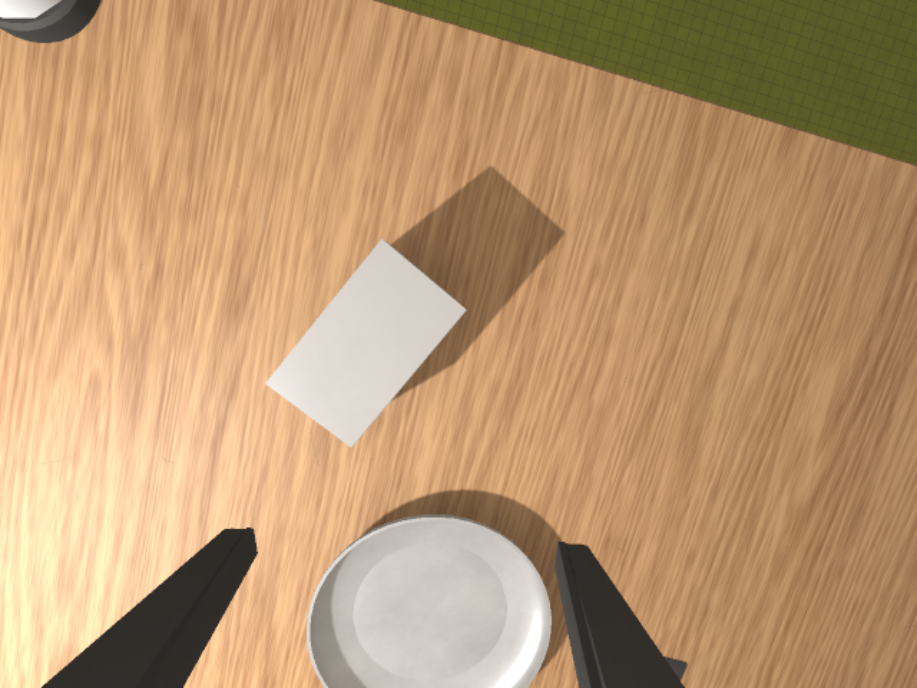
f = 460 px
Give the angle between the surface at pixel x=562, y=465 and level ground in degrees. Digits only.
0
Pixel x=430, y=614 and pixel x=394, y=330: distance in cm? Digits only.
26.9
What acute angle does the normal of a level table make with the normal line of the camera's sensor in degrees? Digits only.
10
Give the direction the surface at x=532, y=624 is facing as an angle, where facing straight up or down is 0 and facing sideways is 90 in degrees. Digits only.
27
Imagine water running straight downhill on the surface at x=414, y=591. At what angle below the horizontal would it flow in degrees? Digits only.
0
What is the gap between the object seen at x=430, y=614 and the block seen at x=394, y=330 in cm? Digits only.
8.5
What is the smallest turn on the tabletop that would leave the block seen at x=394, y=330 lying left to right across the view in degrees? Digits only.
50
